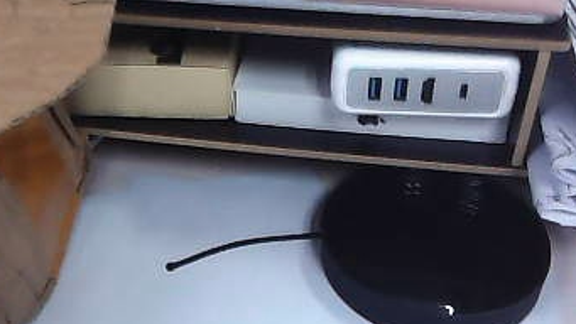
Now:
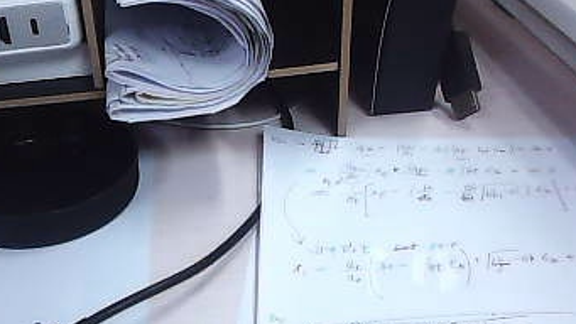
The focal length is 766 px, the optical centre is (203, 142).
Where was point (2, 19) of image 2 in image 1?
[431, 80]
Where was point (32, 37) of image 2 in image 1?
[457, 102]
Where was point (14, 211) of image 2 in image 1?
[415, 300]
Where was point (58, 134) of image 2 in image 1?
[448, 199]
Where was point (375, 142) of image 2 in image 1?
out of view
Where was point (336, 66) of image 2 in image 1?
out of view
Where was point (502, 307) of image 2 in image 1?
out of view
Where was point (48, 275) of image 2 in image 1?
out of view
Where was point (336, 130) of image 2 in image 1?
out of view
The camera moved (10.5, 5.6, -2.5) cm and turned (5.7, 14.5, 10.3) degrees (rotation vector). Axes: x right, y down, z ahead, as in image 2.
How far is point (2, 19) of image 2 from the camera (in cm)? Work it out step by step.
Match in image 1: (431, 80)
Lens distortion: small
Without the rotation = (431, 80) rotated by (-5.7, -14.5, -10.3) degrees = (224, 136)
Parallax in x = 224 - 2 = 222 px
Pixels from centre = 224 - 203 = 21 px
Depth = (focal length × move right - pixels from centre × move ahead) / parallax = (766 × 10.5 - 21 × (-2.5)) / 222 = (8043 - (-52.5)) / 222 = 8095.5 / 222 = 36.5 cm
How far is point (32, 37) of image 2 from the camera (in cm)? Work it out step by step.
Match in image 1: (457, 102)
Lens distortion: small
Without the rotation = (457, 102) rotated by (-5.7, -14.5, -10.3) degrees = (251, 153)
Parallax in x = 251 - 32 = 219 px
Pixels from centre = 251 - 203 = 48 px
Depth = (focal length × move right - pixels from centre × move ahead) / parallax = (766 × 10.5 - 48 × (-2.5)) / 219 = (8043 - (-120)) / 219 = 8163 / 219 = 37.3 cm
